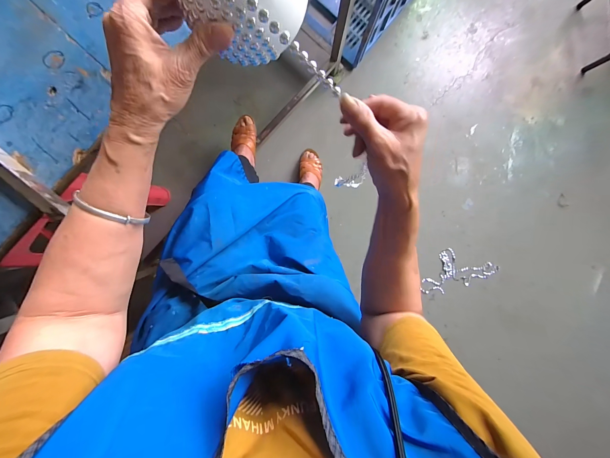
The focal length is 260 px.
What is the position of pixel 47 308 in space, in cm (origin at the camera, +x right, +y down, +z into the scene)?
(-22.5, 7.0, 22.6)

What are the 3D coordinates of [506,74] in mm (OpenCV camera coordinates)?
(793, -608, 1016)

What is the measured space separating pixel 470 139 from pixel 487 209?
53.1cm

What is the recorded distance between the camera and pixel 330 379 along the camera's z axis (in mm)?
209

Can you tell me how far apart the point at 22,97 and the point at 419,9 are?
128.2 centimetres

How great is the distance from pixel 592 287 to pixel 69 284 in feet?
6.098

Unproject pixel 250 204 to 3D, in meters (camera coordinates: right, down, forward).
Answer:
(-0.107, -0.048, 0.507)

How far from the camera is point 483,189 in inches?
42.67

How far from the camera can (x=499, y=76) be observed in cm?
102.1

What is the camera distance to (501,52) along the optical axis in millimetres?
1018

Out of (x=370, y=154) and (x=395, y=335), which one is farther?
(x=395, y=335)

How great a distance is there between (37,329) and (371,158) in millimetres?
333

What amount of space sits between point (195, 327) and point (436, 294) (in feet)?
3.481

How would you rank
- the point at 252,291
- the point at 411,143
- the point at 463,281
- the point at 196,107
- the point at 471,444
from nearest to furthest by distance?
1. the point at 471,444
2. the point at 411,143
3. the point at 252,291
4. the point at 196,107
5. the point at 463,281

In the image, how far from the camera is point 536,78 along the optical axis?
100.8 centimetres

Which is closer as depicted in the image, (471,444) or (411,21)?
(471,444)

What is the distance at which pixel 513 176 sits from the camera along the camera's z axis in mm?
1052

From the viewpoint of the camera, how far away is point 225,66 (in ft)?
2.932

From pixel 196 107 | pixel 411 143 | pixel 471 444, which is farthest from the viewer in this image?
pixel 196 107

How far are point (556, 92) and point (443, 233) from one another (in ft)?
2.318

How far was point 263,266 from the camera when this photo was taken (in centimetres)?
45.3

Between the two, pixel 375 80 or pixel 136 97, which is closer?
pixel 136 97

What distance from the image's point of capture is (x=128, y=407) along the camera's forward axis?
0.175m
